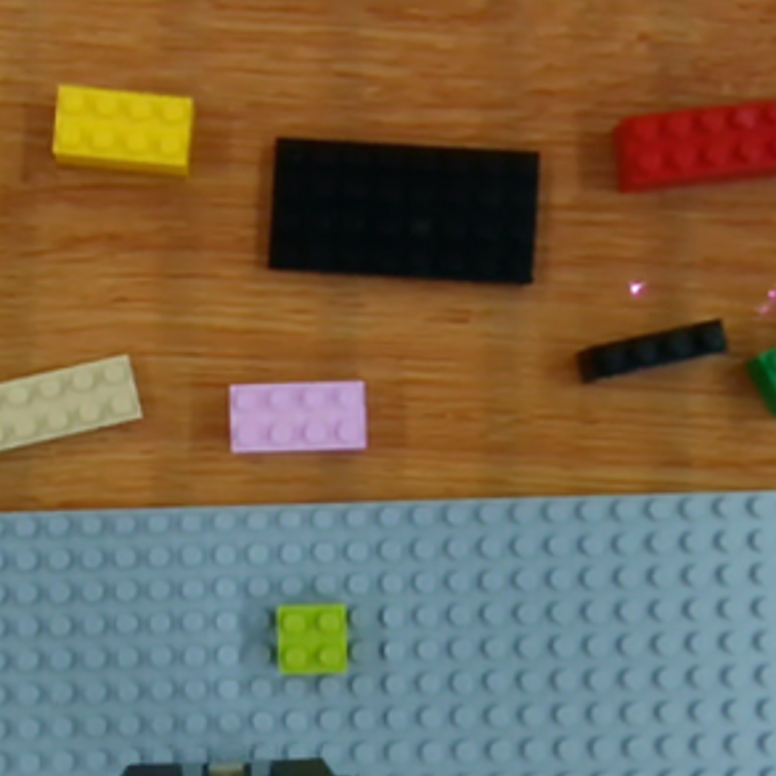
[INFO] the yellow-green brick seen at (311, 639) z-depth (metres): 0.278
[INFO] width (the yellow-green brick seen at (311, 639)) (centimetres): 1.6
